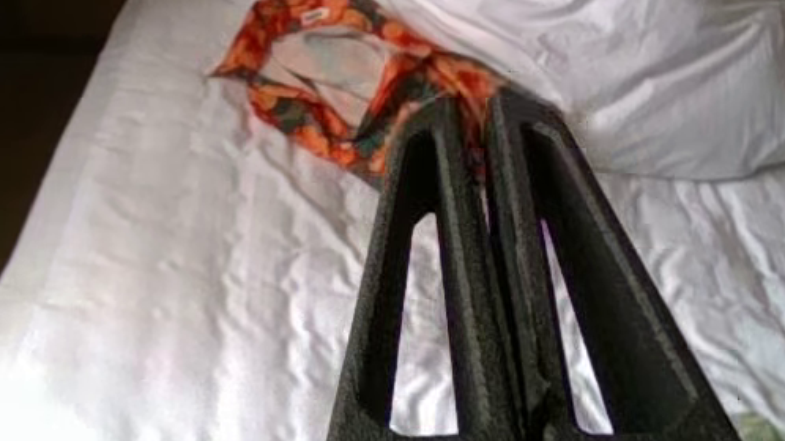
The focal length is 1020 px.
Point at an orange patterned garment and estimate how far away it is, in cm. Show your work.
Pixel: (339, 71)
Opposite edges: (324, 156), (401, 24)
Apparent size = sqrt((401 - 324)^2 + (156 - 24)^2) = 153 px
Actual size ≈ 19.9 cm
Distance = focal length * actual size / apparent size = 1020 * 19.9 / 153 = 132.7 cm
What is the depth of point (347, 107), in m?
1.279
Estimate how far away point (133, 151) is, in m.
1.206
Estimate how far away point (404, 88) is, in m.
1.225
